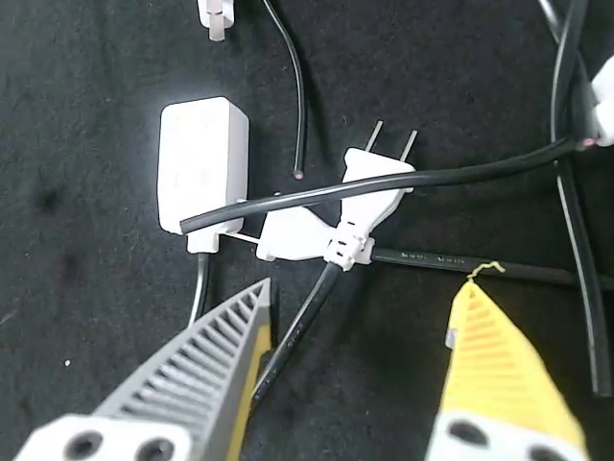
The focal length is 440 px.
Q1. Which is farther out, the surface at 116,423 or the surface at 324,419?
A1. The surface at 324,419

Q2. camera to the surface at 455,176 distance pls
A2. 12.5 cm

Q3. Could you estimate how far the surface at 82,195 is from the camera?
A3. 20.1 cm

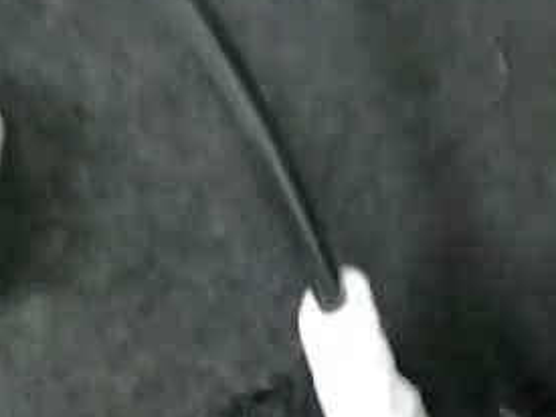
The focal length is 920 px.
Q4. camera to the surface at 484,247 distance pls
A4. 11.0 cm

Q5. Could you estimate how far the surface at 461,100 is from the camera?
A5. 10.3 cm

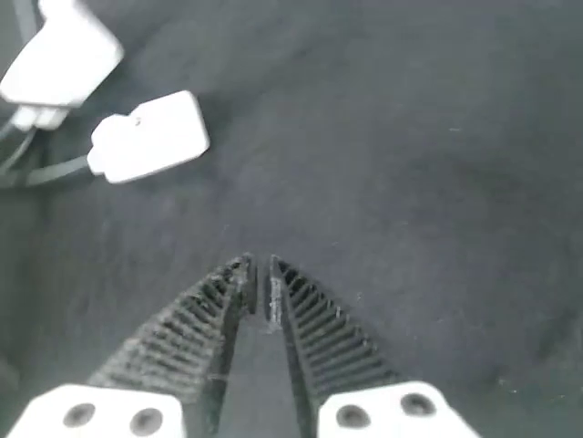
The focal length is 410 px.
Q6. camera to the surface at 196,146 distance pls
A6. 22.4 cm

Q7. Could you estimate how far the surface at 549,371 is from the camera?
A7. 25.2 cm

